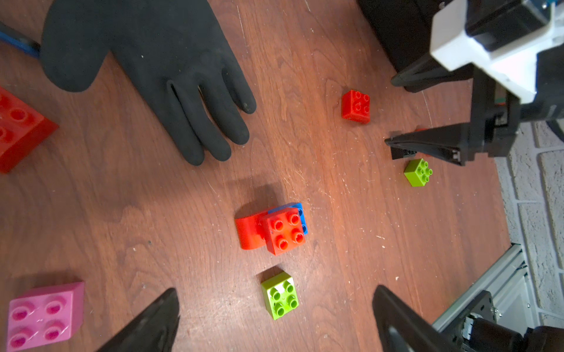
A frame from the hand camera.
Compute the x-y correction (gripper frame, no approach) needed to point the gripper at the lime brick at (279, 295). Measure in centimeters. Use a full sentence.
The sideways and vertical offset from the gripper's axis to the lime brick at (279, 295) is 0.2 cm to the right and 10.7 cm down.
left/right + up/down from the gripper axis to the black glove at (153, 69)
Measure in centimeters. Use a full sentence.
To center the black glove at (153, 69) on the tool axis, the gripper moves 10.9 cm to the left and 9.1 cm up.
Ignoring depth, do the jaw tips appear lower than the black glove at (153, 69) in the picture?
Yes.
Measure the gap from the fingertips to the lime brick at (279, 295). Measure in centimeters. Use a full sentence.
The Euclidean distance from the gripper fingertips to the lime brick at (279, 295) is 12.9 cm.
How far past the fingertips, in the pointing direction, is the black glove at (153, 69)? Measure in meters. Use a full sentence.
The fingertips would draw even with the black glove at (153, 69) after a forward move of 0.133 m.
